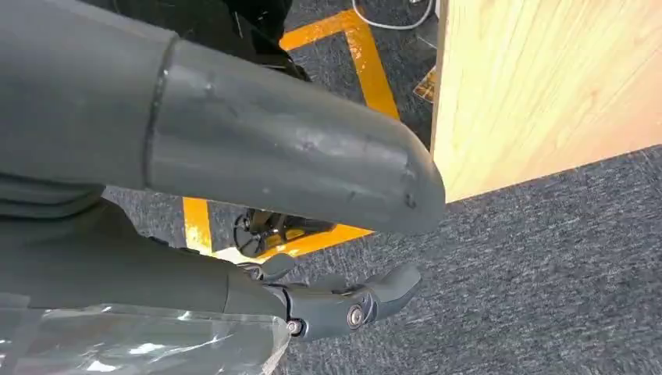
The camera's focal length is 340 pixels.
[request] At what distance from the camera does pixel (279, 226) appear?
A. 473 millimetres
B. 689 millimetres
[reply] B
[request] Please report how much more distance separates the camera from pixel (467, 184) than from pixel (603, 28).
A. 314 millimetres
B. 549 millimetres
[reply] A
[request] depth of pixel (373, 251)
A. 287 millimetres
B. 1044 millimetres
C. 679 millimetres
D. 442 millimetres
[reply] C
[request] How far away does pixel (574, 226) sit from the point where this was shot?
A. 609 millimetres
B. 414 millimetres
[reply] A
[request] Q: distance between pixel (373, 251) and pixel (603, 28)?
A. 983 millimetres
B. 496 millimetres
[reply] B
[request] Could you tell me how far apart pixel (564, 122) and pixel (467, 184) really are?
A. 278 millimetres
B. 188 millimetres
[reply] B
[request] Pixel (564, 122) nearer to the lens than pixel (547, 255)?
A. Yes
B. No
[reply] A
